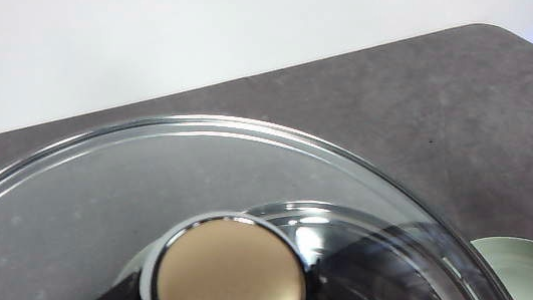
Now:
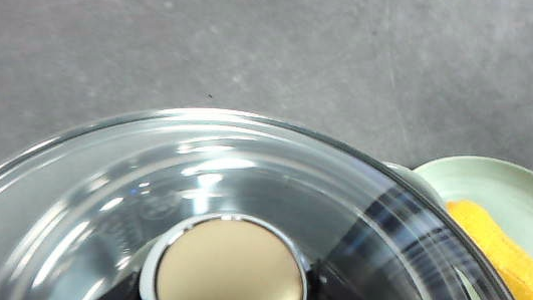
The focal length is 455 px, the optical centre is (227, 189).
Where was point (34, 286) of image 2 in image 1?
hidden
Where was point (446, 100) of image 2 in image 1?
[493, 195]
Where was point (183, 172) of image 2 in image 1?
[289, 208]
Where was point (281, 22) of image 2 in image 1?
[353, 131]
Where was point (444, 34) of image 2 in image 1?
[492, 143]
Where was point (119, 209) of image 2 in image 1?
hidden
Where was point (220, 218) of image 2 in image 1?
moved
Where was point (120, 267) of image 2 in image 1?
hidden
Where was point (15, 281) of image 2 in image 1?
hidden
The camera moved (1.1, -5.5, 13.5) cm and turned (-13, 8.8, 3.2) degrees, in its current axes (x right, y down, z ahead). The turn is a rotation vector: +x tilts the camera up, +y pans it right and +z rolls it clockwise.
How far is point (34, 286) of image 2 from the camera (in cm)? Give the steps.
Match in image 1: hidden, so can't triangulate
Depth by eye ≈ 17.2 cm
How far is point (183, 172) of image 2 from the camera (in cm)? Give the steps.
Match in image 1: (289, 208)
Lens distortion: small
Corrected for the turn = (289, 208) rotated by (13, -8.8, -3.2) degrees = (217, 102)
Disparity in y = 102 - 172 = -70 px
Pixels from centre = 102 - 189 = -87 px
Depth = (focal length × move down - pixels from centre × move ahead) / disparity = (455 × (-5.5) - (-87) × 13.5) / (-70) = (-2502.5 - (-1174.5)) / (-70) = -1328 / (-70) = 19.0 cm
